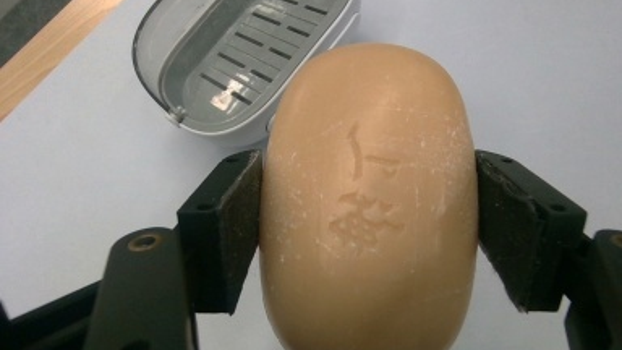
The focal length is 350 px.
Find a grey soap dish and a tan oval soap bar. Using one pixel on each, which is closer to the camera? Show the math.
Grey soap dish: pixel (225, 41), depth ≈ 20.8 cm
Tan oval soap bar: pixel (368, 216), depth ≈ 7.6 cm
Comparison: 7.6 < 20.8
Closer: tan oval soap bar
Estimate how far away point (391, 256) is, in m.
0.075
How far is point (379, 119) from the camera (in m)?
0.080
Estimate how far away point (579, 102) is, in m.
0.207
